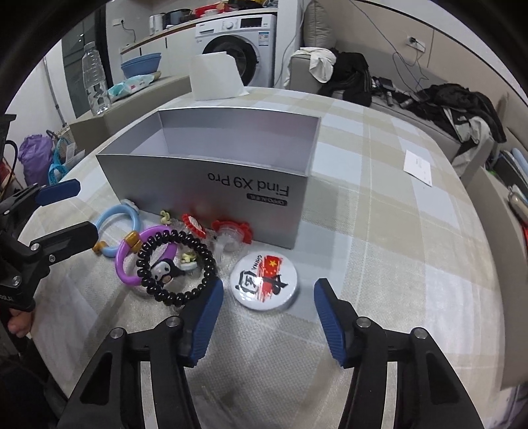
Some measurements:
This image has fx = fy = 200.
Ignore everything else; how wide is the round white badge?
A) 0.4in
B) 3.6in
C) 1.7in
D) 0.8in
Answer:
C)
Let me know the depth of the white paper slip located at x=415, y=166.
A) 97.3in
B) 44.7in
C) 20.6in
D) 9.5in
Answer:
D)
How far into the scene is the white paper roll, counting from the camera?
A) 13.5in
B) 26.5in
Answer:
A)
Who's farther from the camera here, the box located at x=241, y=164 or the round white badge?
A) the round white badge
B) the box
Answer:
A)
